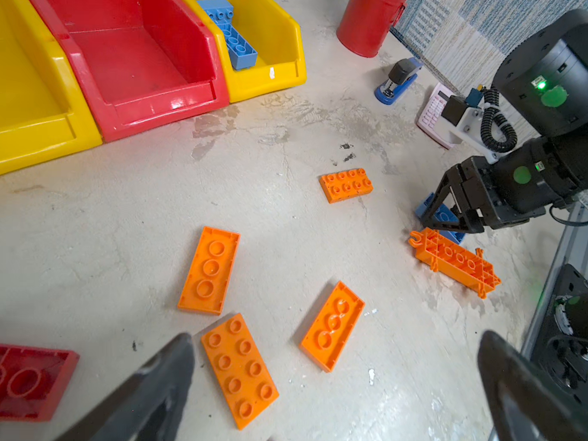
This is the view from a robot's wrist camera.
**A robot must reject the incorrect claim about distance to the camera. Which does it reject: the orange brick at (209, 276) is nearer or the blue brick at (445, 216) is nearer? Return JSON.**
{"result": "the blue brick is nearer"}

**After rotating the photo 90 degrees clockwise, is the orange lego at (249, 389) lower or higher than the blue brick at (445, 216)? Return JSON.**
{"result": "higher"}

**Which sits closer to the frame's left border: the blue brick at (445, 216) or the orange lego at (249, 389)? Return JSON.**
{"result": "the orange lego"}

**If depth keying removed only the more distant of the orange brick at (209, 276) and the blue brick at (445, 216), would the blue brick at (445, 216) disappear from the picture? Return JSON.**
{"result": "yes"}

